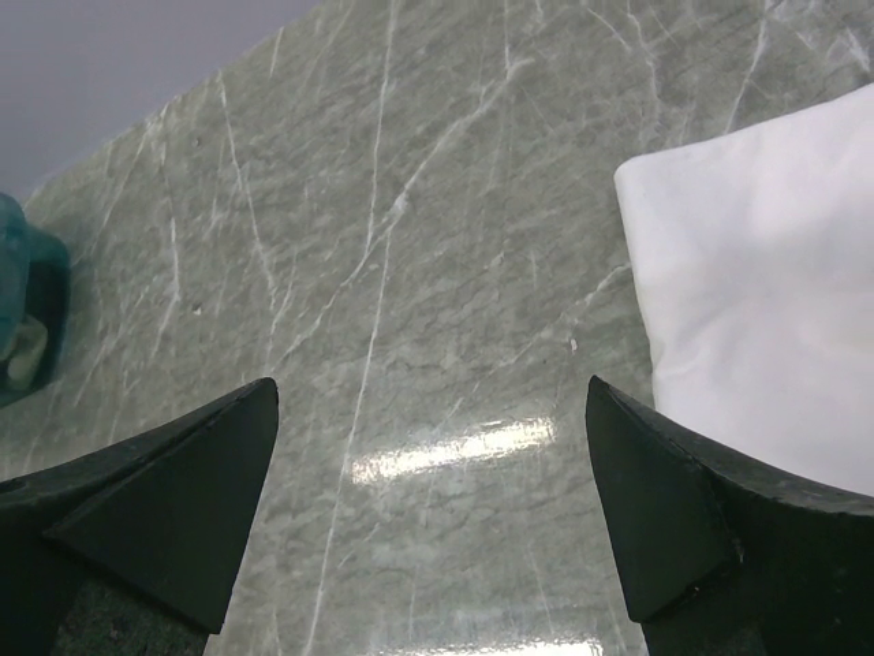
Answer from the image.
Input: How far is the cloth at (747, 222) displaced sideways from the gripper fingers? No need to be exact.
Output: Right by 16 cm
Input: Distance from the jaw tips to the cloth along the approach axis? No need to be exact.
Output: 14 cm
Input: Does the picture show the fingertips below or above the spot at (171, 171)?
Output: Below
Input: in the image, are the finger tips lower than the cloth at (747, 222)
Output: Yes
